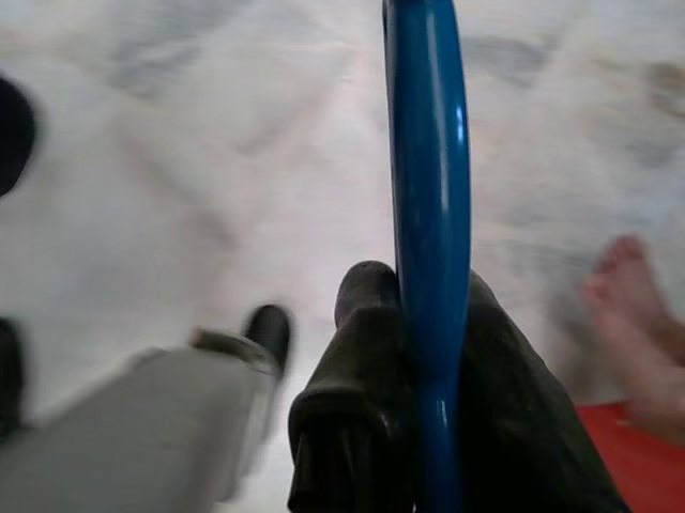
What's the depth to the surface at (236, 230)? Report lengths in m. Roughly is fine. about 0.60 meters
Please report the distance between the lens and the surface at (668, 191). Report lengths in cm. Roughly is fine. about 80 centimeters
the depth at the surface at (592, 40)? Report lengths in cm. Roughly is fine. about 79 centimeters
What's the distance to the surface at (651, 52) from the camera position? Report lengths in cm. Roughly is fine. about 81 centimeters
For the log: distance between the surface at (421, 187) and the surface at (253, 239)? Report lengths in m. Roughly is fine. about 0.56 meters
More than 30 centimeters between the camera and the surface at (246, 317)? yes
